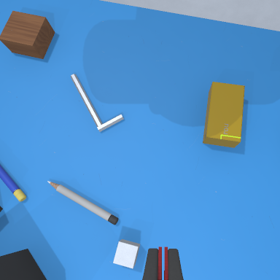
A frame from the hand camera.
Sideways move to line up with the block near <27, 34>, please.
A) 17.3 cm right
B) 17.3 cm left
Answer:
B)
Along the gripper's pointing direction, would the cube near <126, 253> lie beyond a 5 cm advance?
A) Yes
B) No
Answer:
A)
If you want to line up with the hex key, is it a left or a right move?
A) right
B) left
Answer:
B)
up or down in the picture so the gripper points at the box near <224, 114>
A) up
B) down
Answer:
A)
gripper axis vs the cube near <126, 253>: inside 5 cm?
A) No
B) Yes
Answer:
A)
